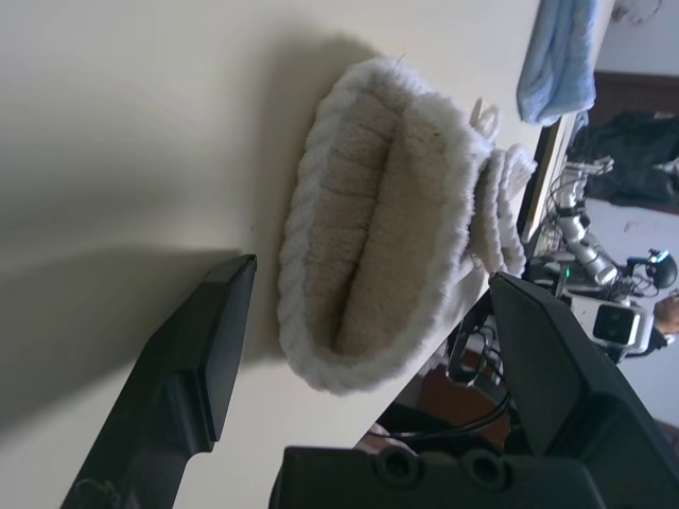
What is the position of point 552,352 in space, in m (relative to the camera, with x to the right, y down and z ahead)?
(0.045, 0.020, 0.088)

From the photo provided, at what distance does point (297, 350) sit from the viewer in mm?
162

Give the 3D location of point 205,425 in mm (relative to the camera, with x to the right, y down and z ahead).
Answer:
(-27, 34, 84)

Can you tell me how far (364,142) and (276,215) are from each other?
1.72 inches

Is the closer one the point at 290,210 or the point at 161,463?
the point at 161,463

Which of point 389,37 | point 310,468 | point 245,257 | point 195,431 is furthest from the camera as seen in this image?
point 389,37

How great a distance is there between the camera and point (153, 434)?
68 mm

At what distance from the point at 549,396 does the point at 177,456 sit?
7.6 cm

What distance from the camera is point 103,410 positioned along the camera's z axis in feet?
0.370

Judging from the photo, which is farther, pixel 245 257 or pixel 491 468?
pixel 245 257

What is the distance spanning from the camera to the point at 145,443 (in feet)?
0.214

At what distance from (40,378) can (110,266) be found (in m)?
0.029

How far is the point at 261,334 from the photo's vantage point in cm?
16.6

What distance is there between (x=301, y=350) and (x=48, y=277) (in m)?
0.092

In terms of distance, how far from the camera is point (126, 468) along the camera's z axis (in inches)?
2.36

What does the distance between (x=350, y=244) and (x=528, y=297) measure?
8.2 cm

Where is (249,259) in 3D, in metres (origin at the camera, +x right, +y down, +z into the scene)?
(-0.028, 0.001, 0.131)

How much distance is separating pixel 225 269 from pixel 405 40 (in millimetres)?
156

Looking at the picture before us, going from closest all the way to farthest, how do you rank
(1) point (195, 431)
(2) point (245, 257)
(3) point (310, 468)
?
(3) point (310, 468) → (1) point (195, 431) → (2) point (245, 257)

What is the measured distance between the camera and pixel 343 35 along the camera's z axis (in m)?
0.159

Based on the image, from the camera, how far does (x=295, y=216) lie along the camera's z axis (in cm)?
15.7

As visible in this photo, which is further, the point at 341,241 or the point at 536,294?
the point at 341,241

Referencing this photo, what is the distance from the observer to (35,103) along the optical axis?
82 millimetres
